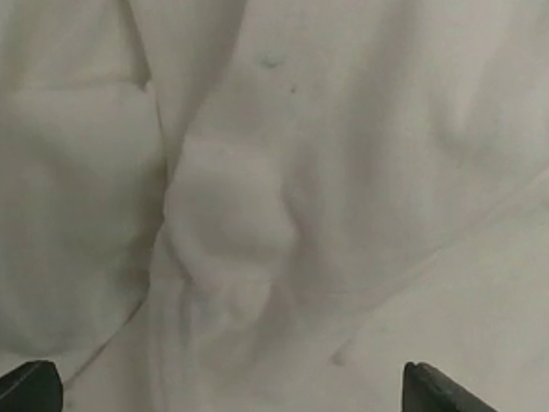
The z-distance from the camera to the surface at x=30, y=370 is 132 mm.
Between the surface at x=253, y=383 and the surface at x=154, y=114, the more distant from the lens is the surface at x=253, y=383.
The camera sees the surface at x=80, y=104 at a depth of 181 mm.
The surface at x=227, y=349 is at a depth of 216 mm.
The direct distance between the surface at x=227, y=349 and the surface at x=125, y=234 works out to 49 mm.
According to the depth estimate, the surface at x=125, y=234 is 194 mm from the camera.
